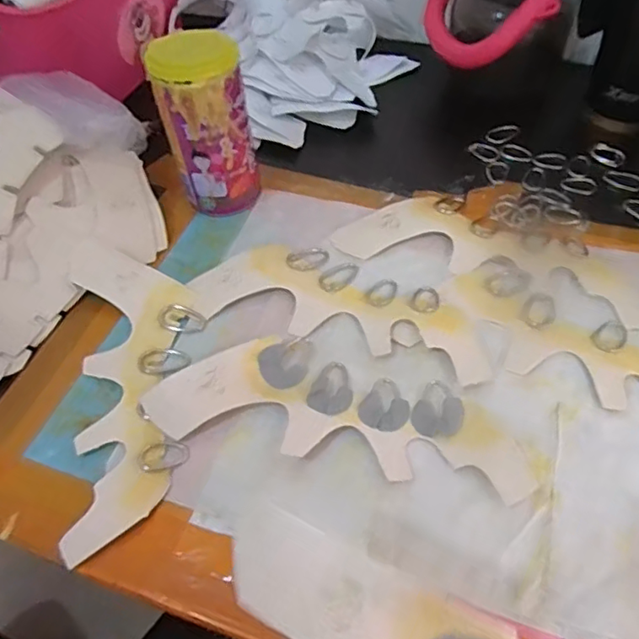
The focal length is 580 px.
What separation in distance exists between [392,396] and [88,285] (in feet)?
0.80

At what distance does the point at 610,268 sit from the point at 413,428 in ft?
0.65

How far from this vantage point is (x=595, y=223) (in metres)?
0.45

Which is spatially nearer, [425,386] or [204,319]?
[425,386]

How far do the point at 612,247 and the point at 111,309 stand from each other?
1.251 feet

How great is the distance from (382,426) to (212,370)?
114 mm

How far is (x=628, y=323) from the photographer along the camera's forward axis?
0.39 m

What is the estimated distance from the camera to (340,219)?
1.535ft

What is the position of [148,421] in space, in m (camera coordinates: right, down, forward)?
(-0.109, 0.066, 0.371)

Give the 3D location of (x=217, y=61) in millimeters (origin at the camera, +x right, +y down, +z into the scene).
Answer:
(-70, -178, 396)

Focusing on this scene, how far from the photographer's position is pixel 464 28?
541mm

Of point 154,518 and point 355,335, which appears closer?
point 154,518

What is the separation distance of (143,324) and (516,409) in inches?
10.31

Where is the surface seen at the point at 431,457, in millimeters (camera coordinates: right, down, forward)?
(66, 81, 339)

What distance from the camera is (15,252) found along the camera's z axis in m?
0.43

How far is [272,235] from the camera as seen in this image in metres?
0.47

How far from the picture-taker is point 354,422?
0.35 m

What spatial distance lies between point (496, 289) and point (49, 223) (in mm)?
340

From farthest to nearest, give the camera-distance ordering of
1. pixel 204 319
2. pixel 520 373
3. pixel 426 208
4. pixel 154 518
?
pixel 426 208 → pixel 204 319 → pixel 520 373 → pixel 154 518

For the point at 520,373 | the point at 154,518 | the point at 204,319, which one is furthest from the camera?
the point at 204,319

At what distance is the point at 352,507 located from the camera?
0.33 metres

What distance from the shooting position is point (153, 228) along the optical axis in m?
0.47
